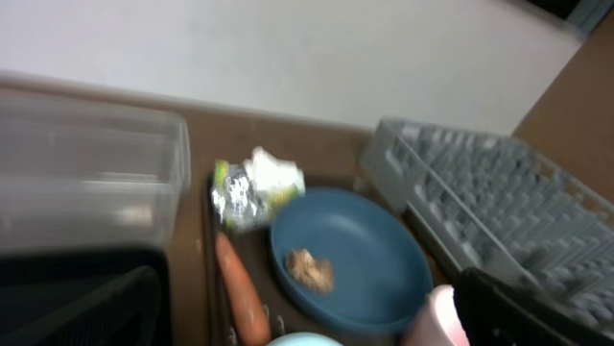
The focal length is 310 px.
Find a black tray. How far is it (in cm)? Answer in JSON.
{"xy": [289, 321], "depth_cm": 32.0}
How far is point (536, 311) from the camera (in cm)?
6.6
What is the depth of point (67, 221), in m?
0.27
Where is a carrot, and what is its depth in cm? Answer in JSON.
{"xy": [250, 321], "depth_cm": 28.0}
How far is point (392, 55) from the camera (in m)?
0.68
